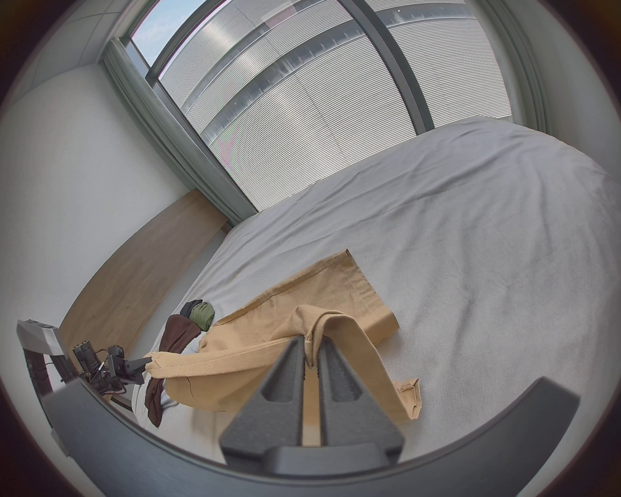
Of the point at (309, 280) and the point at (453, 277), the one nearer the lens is the point at (453, 277).
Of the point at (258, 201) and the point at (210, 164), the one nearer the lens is the point at (210, 164).
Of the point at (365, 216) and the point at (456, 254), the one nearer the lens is the point at (456, 254).
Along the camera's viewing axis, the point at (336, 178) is 841 mm out.
